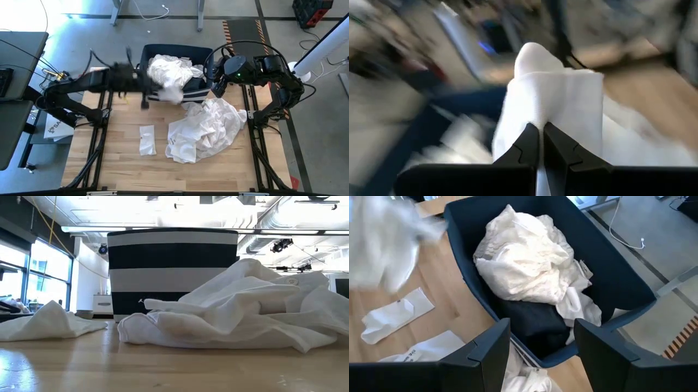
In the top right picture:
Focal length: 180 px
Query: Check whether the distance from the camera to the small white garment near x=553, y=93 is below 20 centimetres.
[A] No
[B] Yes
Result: [B]
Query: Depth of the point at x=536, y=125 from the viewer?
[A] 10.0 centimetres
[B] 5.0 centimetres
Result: [A]
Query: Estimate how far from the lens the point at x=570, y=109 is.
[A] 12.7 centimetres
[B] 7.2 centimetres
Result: [A]
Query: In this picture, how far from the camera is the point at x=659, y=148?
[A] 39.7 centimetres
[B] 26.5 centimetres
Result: [A]
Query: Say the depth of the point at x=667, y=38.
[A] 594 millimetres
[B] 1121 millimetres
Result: [A]
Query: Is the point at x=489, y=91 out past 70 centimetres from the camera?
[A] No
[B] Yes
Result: [A]
